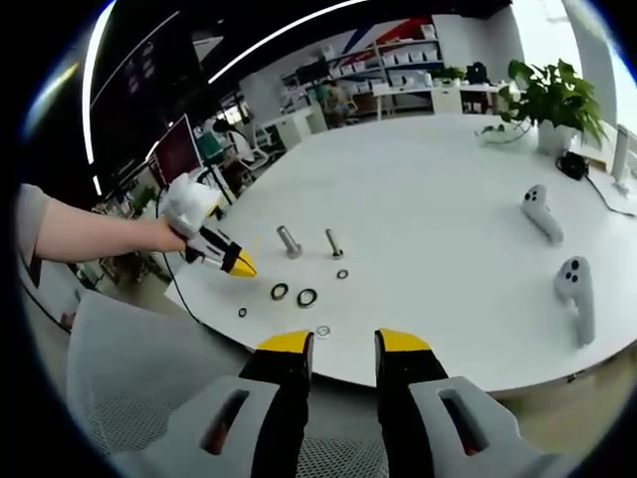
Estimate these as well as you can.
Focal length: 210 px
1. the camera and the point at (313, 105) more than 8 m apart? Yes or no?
No.
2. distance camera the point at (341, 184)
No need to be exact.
0.57 m.
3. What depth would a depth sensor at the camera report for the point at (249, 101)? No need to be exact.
4.18 m.
